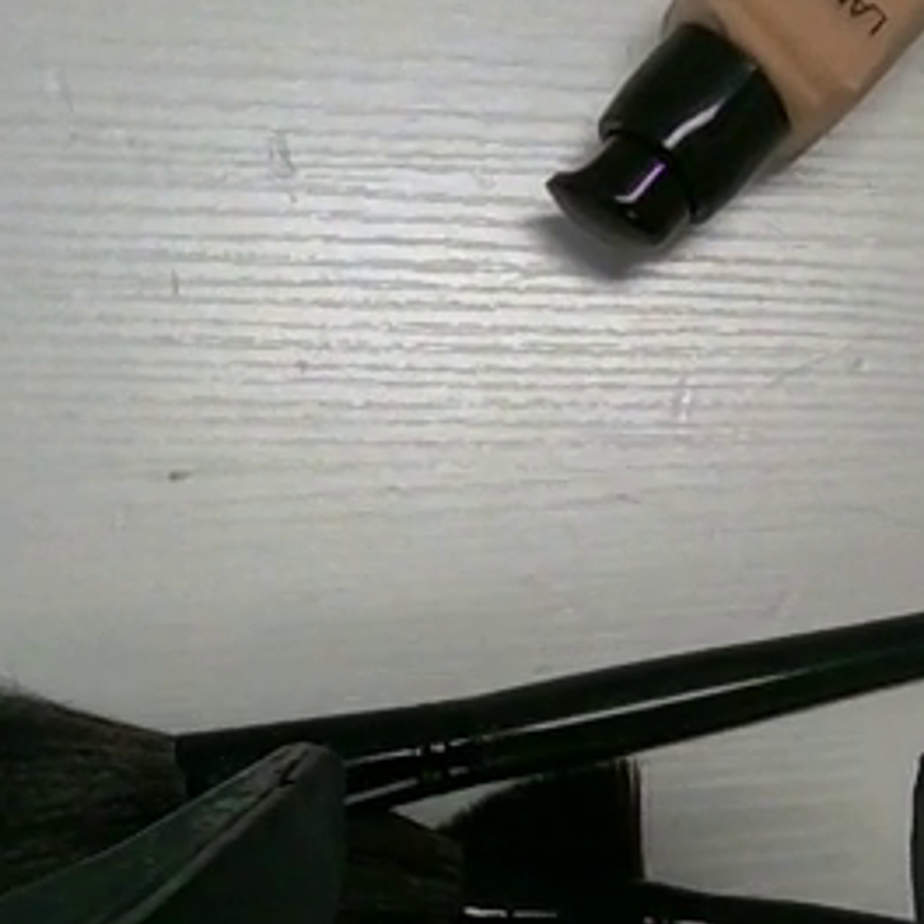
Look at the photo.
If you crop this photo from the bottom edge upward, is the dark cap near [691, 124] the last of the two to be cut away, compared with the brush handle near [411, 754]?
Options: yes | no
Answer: yes
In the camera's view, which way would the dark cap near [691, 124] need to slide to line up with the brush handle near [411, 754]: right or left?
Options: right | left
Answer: left
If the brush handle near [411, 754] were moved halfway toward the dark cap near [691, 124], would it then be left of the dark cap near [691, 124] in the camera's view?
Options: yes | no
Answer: yes
